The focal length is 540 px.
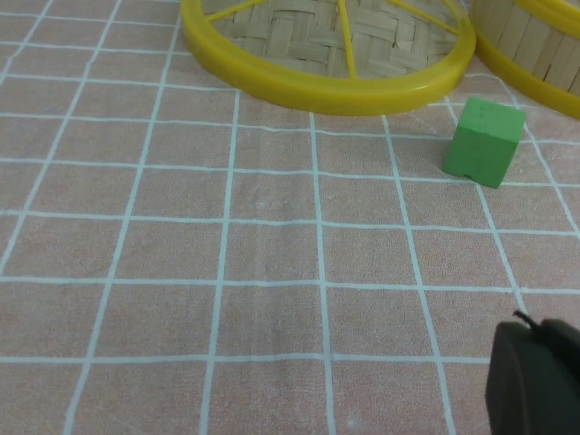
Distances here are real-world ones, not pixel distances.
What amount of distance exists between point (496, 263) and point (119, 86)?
0.250 metres

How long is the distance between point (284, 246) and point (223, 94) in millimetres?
132

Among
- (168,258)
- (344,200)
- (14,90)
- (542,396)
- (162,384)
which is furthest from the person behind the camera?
(14,90)

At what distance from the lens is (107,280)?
0.250 meters

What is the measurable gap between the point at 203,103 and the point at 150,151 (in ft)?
0.181

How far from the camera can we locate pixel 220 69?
0.359 metres

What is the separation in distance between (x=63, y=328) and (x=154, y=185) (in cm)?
9.1

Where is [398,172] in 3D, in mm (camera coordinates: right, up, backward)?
(64, 27, -318)

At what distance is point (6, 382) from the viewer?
0.214 meters

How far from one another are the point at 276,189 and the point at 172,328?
0.327 feet

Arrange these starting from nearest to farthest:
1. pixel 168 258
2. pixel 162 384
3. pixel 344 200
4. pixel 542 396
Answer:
pixel 542 396 → pixel 162 384 → pixel 168 258 → pixel 344 200

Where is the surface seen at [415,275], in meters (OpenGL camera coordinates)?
(0.062, -0.028, -0.266)

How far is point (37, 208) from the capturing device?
27.7 cm

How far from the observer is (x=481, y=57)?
41.5 cm

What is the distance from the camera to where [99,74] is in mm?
360

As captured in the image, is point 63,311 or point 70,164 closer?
point 63,311

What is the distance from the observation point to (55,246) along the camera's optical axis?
0.261 m

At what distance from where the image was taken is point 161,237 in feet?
0.884

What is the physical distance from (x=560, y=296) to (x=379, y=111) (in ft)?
0.524

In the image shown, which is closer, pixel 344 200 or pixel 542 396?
pixel 542 396

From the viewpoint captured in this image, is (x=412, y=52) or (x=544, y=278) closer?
(x=544, y=278)

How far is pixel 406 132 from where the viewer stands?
346mm

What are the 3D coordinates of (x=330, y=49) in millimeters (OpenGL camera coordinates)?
(27, 111, -360)
